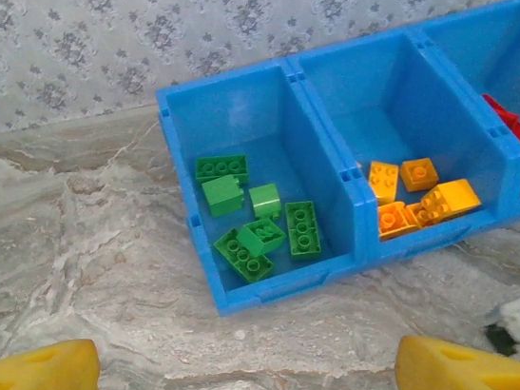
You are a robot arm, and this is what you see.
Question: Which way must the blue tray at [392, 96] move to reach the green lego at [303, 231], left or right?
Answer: left

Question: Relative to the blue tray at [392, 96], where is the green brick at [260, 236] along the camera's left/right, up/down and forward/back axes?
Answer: left 17.7 centimetres; down 17.8 centimetres; back 8.7 centimetres

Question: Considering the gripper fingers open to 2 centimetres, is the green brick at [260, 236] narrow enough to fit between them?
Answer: no

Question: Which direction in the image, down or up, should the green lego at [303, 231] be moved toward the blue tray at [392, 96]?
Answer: up

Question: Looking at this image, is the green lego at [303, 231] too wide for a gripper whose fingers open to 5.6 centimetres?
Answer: no

